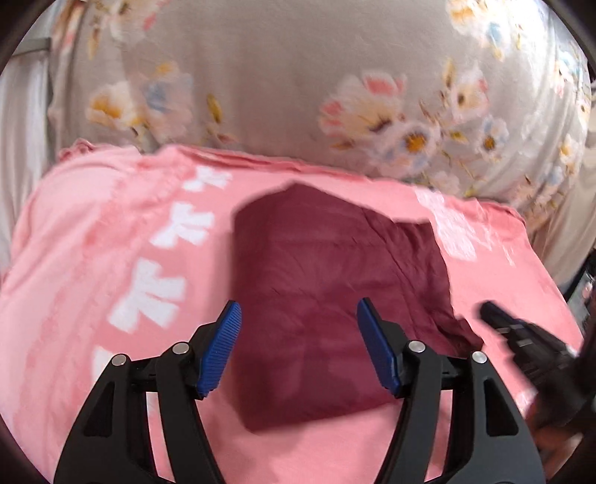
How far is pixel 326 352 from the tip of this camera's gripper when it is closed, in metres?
0.065

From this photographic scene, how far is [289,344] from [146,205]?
0.352 m

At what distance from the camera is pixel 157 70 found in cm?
29.5

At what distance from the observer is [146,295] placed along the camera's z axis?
0.238m

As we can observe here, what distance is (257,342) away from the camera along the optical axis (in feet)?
0.551

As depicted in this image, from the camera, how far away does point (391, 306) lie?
19.1 cm

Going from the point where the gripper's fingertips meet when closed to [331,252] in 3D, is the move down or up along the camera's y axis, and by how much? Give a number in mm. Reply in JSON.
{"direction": "up", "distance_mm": 24}

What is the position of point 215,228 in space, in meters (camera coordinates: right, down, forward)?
(-0.136, -0.022, 0.360)

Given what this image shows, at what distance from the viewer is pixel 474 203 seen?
57.9cm

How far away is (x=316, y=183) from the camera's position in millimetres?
490

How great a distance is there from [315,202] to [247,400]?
8.86 inches

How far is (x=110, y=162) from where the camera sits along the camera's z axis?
0.339m

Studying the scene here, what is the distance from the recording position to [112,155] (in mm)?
350

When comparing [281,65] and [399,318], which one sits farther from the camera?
[281,65]

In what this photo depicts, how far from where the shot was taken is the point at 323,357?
6.30 inches

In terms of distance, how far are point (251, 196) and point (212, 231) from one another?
112mm

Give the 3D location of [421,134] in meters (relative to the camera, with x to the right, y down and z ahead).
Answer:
(0.300, -0.258, 0.452)

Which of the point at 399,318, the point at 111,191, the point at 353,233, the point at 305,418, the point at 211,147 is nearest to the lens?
the point at 305,418

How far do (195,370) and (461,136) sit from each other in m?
0.711

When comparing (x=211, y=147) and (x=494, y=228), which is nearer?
(x=211, y=147)

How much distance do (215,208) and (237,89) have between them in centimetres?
23.8

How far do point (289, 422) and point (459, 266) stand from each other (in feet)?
1.389

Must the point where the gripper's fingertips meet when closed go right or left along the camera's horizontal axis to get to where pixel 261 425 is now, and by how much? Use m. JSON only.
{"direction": "left", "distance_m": 0.029}

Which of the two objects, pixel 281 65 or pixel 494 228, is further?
pixel 494 228

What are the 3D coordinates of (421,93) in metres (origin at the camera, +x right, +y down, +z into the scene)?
(0.265, -0.318, 0.363)

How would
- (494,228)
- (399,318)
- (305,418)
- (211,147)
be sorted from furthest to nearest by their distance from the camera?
1. (494,228)
2. (211,147)
3. (399,318)
4. (305,418)

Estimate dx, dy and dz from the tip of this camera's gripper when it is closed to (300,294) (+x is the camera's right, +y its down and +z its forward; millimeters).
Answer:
(2, 10, 61)
